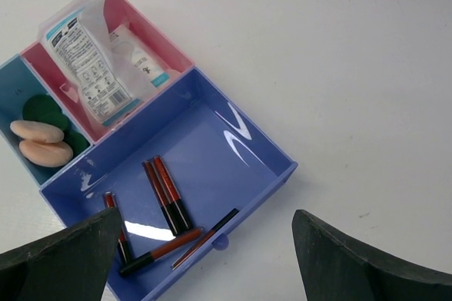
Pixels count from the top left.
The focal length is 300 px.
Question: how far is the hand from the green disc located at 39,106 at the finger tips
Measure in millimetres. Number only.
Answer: 380

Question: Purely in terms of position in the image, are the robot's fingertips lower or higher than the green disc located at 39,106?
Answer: lower

